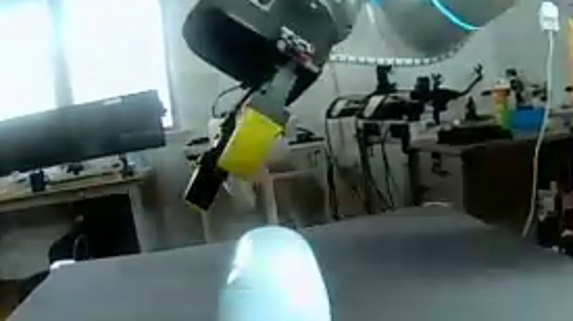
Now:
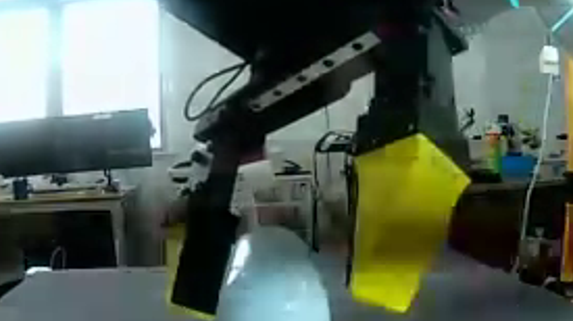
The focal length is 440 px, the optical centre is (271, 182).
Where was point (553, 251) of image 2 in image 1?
[566, 204]
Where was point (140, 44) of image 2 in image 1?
[143, 26]
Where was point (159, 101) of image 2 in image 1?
[167, 80]
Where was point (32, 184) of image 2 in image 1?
[48, 175]
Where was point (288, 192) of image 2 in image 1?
[303, 161]
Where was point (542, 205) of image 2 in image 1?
[556, 156]
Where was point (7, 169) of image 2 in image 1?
[22, 164]
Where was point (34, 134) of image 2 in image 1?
[46, 126]
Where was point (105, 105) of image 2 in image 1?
[114, 90]
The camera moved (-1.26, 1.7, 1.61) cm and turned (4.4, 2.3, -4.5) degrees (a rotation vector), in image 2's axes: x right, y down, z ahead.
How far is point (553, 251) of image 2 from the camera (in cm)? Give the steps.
Same point in image 1: (566, 204)
Lens distortion: too large to triangulate
Depth by eye: about 156.7 cm
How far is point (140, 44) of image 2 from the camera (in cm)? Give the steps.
Same point in image 1: (143, 26)
Lens distortion: too large to triangulate
Depth by eye: about 270.0 cm
